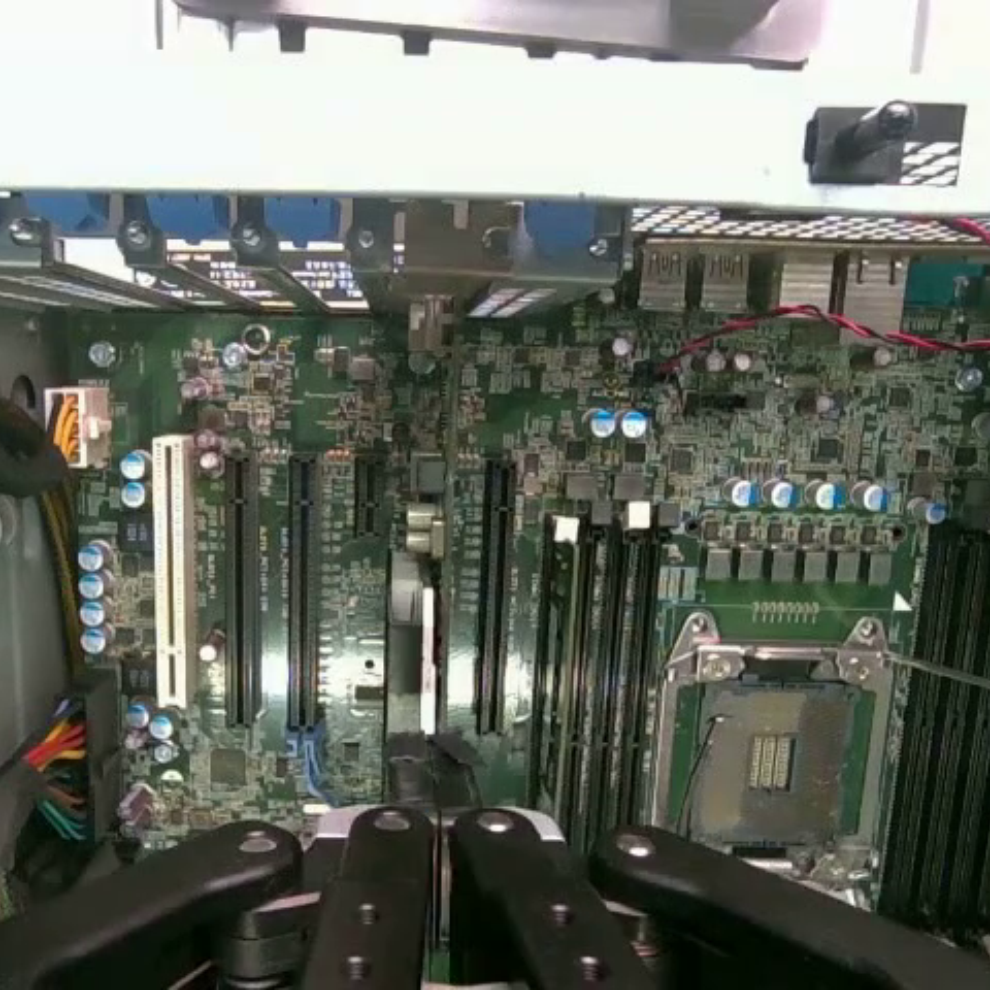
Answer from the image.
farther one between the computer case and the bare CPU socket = bare CPU socket
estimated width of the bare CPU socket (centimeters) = 8
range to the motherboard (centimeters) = 25
